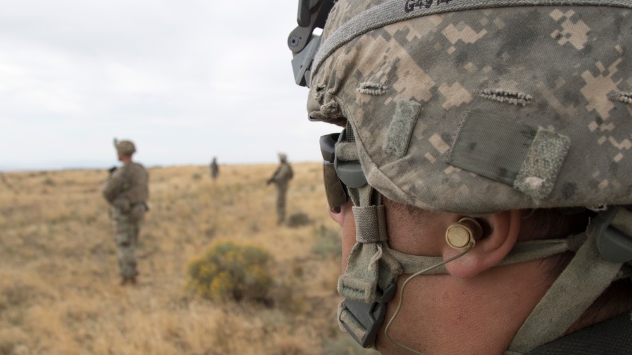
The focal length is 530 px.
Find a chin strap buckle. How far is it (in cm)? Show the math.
Pixel: (366, 316)
Endpoints: (350, 333), (394, 283)
Size in the image = sqrt((394 - 350)^2 + (333 - 283)^2) = 67 px
Physical size ≈ 5.6 cm
Depth = focal length * physical size / size in the image = 530 * 5.6 / 67 = 44.3 cm
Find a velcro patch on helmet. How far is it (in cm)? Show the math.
Pixel: (509, 152)
Endpoints: (454, 137), (560, 167)
Size in the image = sqrt((560 - 454)^2 + (167 - 137)^2) = 110 px
Physical size ≈ 7.1 cm
Depth = focal length * physical size / size in the image = 530 * 7.1 / 110 = 34.2 cm
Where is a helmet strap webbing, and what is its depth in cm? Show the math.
Pixel: (567, 297)
Endpoints: (519, 352), (631, 221)
Size in the image = sqrt((631 - 519)^2 + (352 - 221)^2) = 172 px
Physical size ≈ 12.1 cm
Depth = focal length * physical size / size in the image = 530 * 12.1 / 172 = 37.3 cm
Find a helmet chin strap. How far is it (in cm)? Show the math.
Pixel: (391, 264)
Endpoints: (340, 277), (583, 234)
Size in the image = sqrt((583 - 340)^2 + (277 - 234)^2) = 247 px
Physical size ≈ 19.6 cm
Depth = focal length * physical size / size in the image = 530 * 19.6 / 247 = 42.1 cm
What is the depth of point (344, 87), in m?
0.407
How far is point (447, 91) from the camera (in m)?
0.358
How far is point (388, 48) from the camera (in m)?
0.381
